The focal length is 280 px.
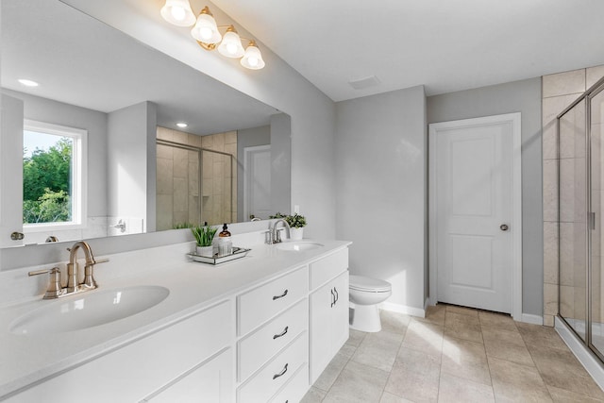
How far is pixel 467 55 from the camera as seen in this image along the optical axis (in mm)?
2293

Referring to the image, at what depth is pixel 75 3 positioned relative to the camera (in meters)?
1.09

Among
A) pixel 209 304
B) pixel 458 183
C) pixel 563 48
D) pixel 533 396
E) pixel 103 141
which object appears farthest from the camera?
pixel 458 183

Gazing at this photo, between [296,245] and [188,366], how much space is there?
1.32m

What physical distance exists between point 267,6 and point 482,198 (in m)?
2.71

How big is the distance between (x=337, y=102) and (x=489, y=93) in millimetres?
1581

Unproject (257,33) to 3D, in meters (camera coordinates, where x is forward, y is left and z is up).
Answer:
(1.99, 0.32, 1.21)

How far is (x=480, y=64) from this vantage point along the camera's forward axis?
8.02 ft

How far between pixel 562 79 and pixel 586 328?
2147 millimetres

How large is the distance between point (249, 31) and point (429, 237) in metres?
2.69

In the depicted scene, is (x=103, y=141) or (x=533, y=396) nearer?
(x=103, y=141)

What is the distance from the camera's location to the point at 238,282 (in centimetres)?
115

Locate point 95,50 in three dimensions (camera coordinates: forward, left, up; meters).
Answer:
(1.15, 0.86, 0.63)

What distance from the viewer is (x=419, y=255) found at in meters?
2.82

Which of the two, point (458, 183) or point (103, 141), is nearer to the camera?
point (103, 141)

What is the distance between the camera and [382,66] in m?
2.47

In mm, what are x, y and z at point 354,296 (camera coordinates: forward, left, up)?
(2473, -468, -852)

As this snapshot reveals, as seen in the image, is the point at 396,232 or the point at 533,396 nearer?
the point at 533,396

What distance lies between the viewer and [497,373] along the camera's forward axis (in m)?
1.89

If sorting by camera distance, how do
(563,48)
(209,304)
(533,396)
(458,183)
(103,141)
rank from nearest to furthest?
1. (209,304)
2. (103,141)
3. (533,396)
4. (563,48)
5. (458,183)

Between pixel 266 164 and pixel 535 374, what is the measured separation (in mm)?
2381

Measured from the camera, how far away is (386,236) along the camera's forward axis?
118 inches

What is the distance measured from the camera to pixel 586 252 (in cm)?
207
